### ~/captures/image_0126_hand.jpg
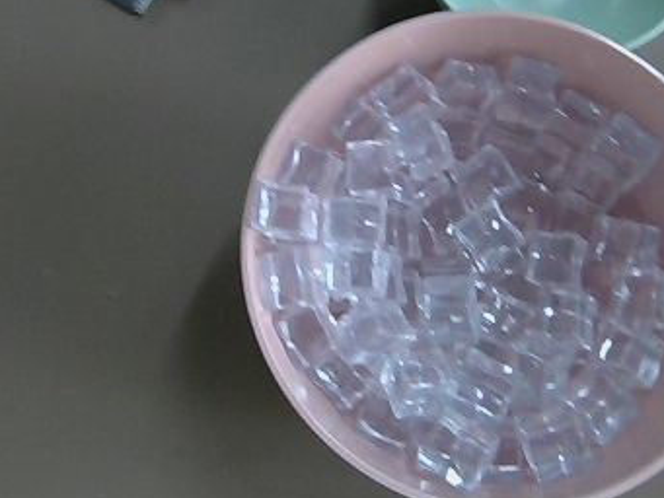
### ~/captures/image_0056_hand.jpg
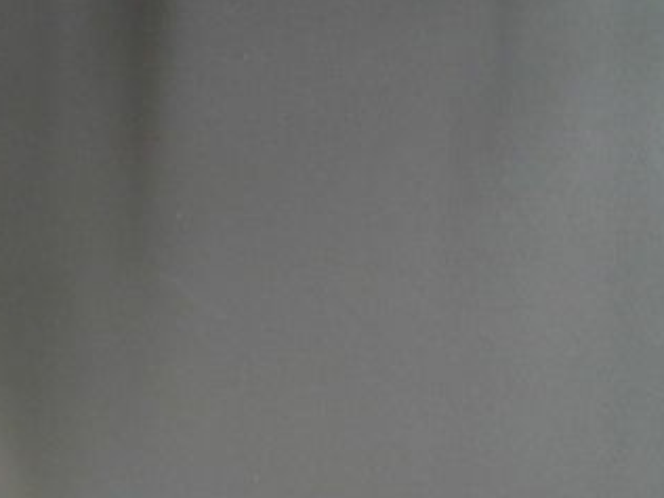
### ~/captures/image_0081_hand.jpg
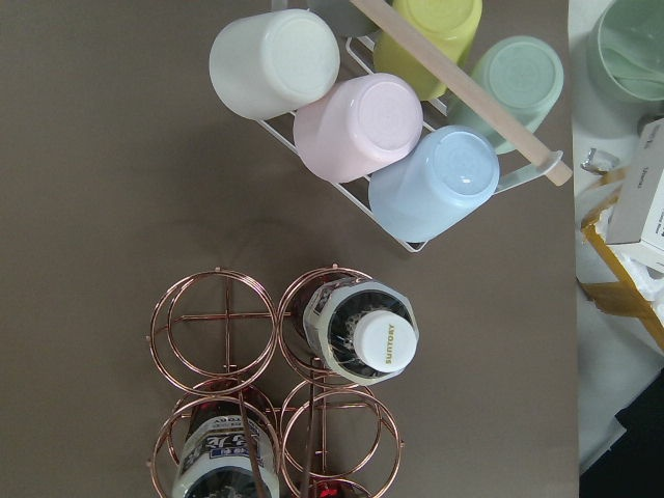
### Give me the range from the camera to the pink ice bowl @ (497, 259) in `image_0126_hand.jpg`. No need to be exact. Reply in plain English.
About 400 mm from the camera.

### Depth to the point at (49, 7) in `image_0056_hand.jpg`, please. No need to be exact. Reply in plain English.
Looks like 291 mm.

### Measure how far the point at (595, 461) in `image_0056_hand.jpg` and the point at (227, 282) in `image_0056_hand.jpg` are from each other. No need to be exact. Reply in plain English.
Around 129 mm.

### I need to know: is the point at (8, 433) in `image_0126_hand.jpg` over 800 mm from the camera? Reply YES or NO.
NO

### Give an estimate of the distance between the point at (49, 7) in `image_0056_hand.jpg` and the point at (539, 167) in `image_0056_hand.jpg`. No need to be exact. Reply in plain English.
approx 158 mm

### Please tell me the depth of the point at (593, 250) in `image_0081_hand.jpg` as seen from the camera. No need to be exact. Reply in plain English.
518 mm from the camera.

